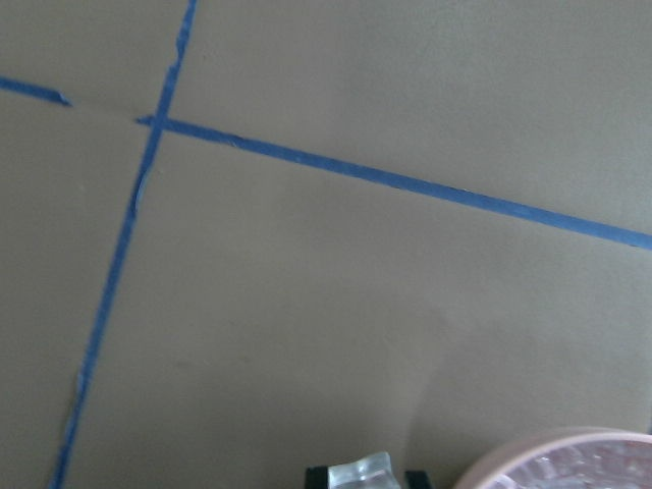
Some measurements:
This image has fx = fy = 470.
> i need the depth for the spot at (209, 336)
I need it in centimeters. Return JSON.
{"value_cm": 35.5}
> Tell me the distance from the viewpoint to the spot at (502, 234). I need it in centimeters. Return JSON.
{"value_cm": 34.2}
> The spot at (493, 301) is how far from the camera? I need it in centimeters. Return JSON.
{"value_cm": 33.9}
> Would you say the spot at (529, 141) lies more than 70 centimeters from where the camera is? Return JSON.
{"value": false}
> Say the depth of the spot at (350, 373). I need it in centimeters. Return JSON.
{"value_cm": 34.4}
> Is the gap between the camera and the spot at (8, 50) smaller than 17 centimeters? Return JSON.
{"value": false}
